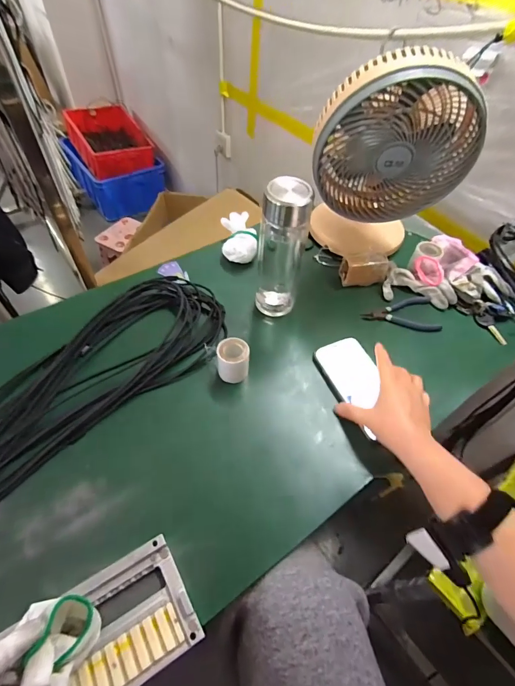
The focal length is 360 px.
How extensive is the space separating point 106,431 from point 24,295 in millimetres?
688

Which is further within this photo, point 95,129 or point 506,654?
point 95,129

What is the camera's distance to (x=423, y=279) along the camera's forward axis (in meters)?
0.621

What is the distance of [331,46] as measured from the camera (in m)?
0.925

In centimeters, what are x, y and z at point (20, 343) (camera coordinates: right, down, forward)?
(-47.8, 0.2, 71.5)

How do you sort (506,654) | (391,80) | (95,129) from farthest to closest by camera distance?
(95,129), (506,654), (391,80)

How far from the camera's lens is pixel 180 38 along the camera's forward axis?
1401 mm

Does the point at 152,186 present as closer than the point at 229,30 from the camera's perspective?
No

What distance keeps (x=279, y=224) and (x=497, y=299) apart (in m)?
0.413

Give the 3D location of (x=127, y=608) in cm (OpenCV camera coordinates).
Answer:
(-12.9, 26.4, 34.8)

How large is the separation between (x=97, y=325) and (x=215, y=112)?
53.33 inches

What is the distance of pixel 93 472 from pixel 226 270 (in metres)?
0.392

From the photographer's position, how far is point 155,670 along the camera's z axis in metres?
0.314

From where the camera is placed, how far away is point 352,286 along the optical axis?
0.659 m

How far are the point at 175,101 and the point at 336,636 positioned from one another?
189.4 centimetres

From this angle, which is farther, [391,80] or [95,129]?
[95,129]

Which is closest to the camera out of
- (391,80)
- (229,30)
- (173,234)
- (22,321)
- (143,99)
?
(391,80)

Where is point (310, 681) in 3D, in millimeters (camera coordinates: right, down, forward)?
(48, 307, 318)

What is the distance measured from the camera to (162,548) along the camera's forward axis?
0.369 m

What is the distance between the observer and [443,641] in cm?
79.9

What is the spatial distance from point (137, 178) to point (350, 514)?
1810 millimetres

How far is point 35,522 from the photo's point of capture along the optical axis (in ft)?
1.283

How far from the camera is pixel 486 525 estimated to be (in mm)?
336
